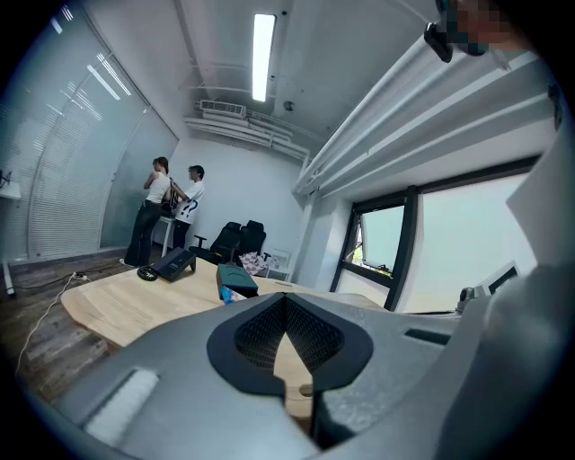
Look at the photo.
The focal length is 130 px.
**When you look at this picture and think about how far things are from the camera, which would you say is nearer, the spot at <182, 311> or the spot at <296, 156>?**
The spot at <182, 311> is the nearer one.

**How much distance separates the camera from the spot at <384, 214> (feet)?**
Somewhere near 4.9ft.

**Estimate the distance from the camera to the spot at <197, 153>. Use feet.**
Close to 8.3ft.

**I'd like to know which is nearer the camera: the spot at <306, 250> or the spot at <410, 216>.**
The spot at <410, 216> is closer to the camera.

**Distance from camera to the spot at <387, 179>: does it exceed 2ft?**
yep

